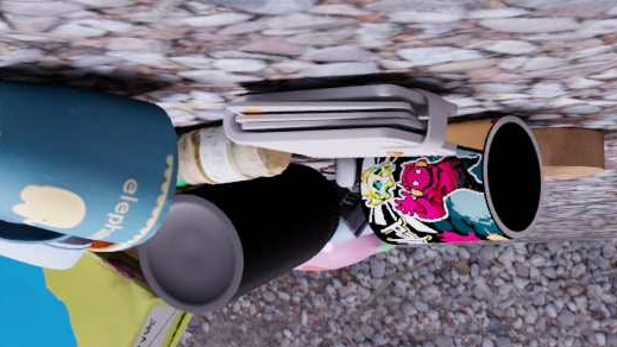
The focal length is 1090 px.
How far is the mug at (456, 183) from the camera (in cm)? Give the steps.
Edge pixels: (368, 220), (541, 166)
True size across the line of sight ≈ 12.7 cm
Size in pixels = √((541 − 368)² + (220 − 166)²) = 181 px
Distance = focal length × true size ÷ size in pixels = 1090 × 12.7 ÷ 181 = 76.5 cm
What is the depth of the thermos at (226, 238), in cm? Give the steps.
Edge pixels: (144, 277), (333, 183)
True size across the line of sight ≈ 16.4 cm
Size in pixels = √((333 − 144)² + (277 − 183)²) = 211 px
Distance = focal length × true size ÷ size in pixels = 1090 × 16.4 ÷ 211 = 84.7 cm
